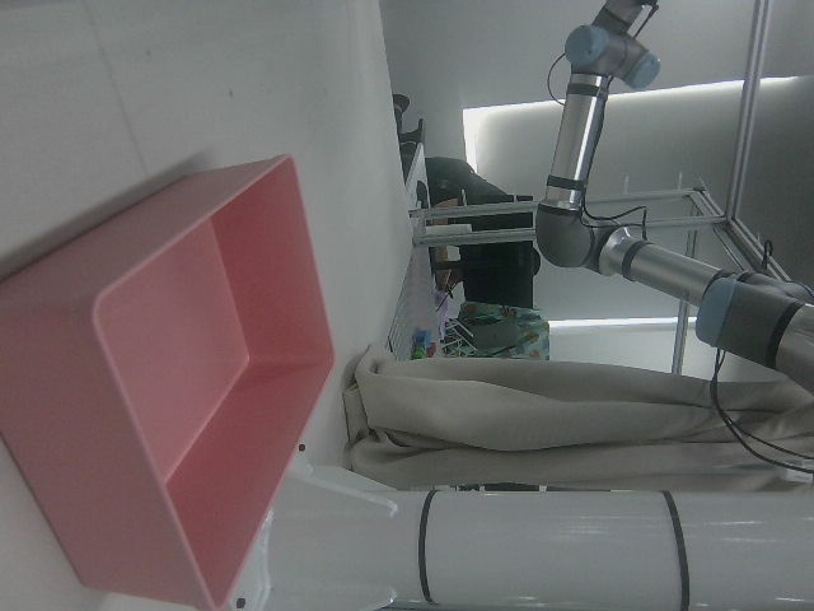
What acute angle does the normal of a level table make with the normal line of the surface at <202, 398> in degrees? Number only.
0
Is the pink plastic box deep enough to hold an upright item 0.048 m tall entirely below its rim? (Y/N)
Y
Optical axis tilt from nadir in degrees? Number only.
80
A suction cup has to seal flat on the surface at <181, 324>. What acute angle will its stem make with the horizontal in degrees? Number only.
89
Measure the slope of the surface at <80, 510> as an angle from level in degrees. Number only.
86
